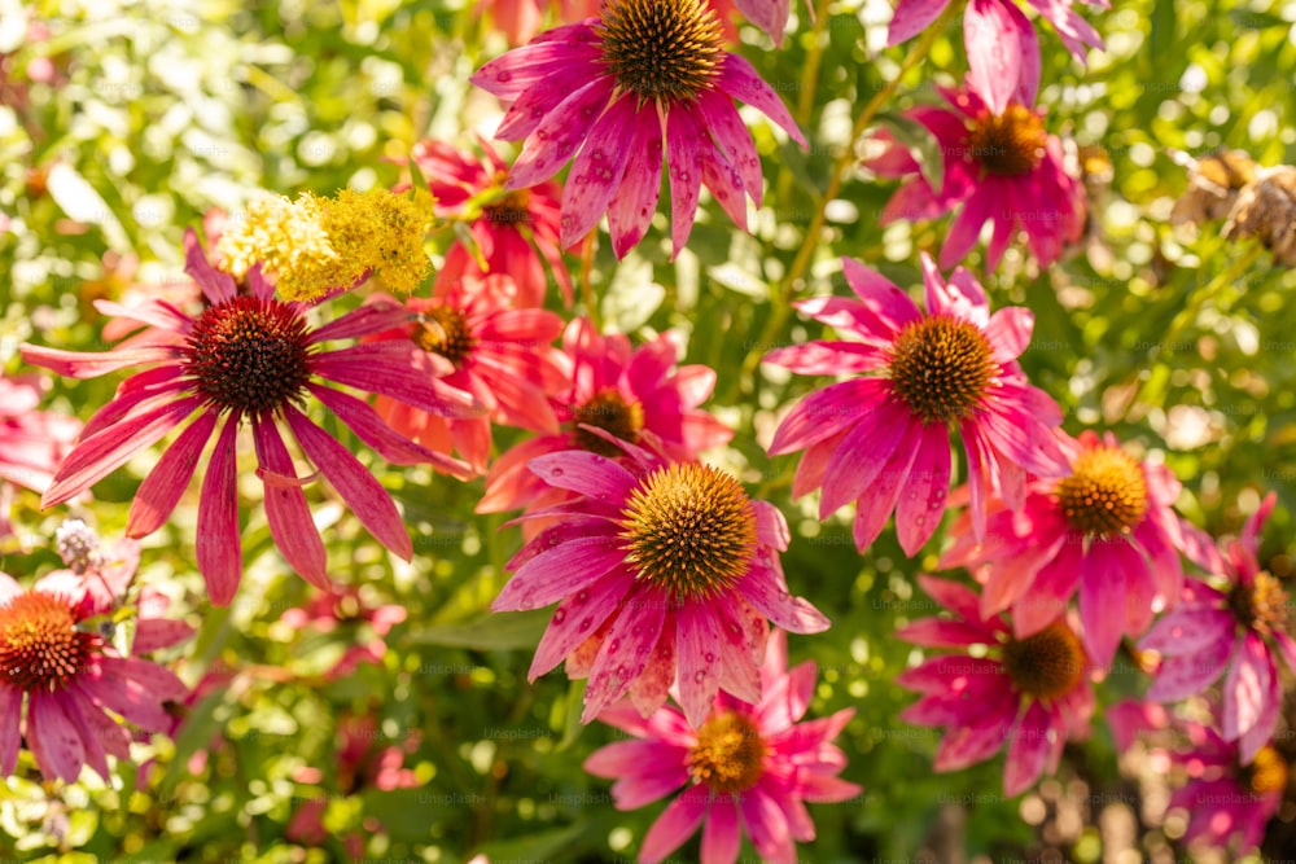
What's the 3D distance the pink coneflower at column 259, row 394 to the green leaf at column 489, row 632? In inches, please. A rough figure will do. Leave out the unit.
3
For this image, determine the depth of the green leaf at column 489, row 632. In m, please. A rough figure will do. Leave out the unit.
0.35
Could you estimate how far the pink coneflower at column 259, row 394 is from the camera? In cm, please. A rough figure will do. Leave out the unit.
32
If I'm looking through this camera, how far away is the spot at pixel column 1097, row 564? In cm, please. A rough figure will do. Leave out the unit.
36
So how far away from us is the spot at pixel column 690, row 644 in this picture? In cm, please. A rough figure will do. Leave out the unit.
30
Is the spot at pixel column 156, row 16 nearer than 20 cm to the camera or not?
no
